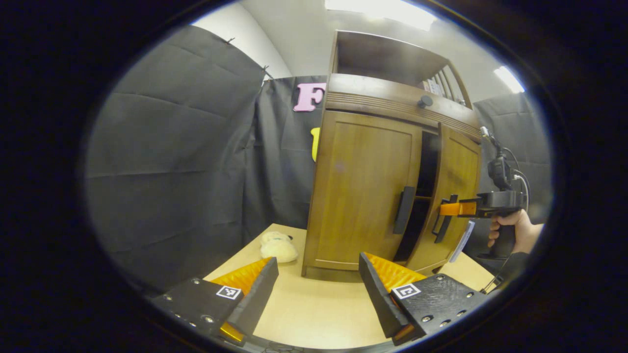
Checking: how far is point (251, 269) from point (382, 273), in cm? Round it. Roughly 10 centimeters.
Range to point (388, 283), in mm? Roughly 69 millimeters.
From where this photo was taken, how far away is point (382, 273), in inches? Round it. Roughly 3 inches.
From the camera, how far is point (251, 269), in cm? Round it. Roughly 9 centimeters.
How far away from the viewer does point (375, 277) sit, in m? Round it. Roughly 0.08 meters.
